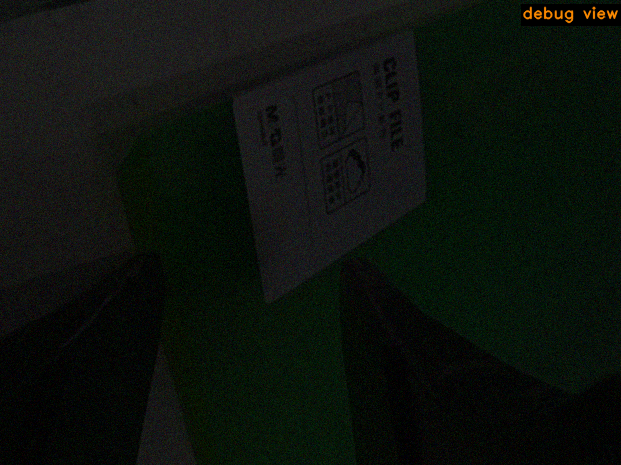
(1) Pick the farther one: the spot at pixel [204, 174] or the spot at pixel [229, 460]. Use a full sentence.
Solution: Of the two, the spot at pixel [204, 174] and the spot at pixel [229, 460], the farther is the spot at pixel [229, 460].
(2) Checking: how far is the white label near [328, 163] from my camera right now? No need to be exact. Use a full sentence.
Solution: The white label near [328, 163] sits 0.17 metres from the camera.
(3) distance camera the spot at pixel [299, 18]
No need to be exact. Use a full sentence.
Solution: From the lens, the spot at pixel [299, 18] is about 0.18 metres away.
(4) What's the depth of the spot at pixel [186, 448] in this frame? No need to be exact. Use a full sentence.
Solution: The depth of the spot at pixel [186, 448] is 0.17 metres.
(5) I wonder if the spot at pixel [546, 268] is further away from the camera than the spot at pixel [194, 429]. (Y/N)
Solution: Y
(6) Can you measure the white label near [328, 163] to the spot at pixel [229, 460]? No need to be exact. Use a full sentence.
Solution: The estimated distance from the spot at pixel [229, 460] to the white label near [328, 163] is 0.08 metres.
